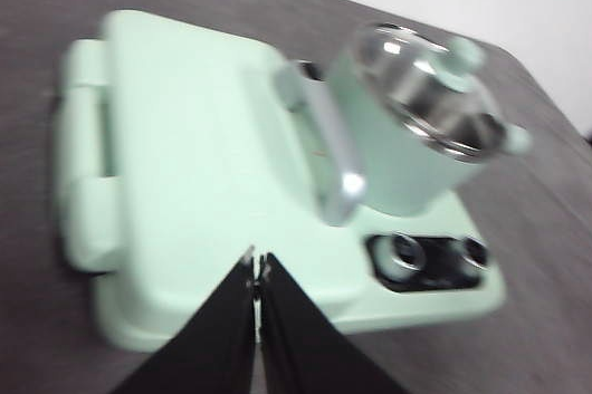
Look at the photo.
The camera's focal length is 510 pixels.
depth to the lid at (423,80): 0.421 m.
